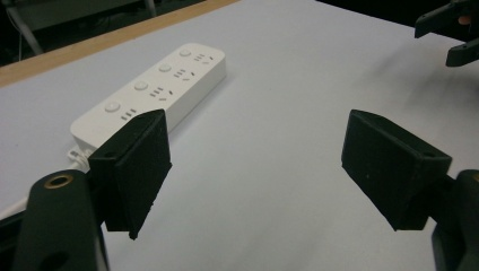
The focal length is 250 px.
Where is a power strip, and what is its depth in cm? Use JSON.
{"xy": [173, 85], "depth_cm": 28.1}
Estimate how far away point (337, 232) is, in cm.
20.1
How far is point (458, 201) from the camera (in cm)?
6.4
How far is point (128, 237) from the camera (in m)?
0.20
